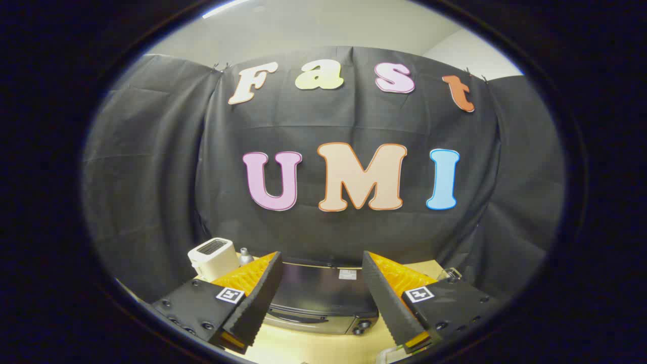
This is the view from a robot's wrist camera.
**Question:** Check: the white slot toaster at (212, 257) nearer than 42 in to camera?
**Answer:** yep

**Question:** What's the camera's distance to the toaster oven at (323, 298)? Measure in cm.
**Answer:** 31.5

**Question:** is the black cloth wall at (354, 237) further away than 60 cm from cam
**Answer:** yep

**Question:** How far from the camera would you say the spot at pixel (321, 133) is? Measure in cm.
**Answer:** 64.8

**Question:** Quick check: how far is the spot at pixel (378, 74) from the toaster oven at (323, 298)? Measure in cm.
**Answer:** 97.5

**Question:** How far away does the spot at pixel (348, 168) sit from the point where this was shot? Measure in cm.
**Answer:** 65.7

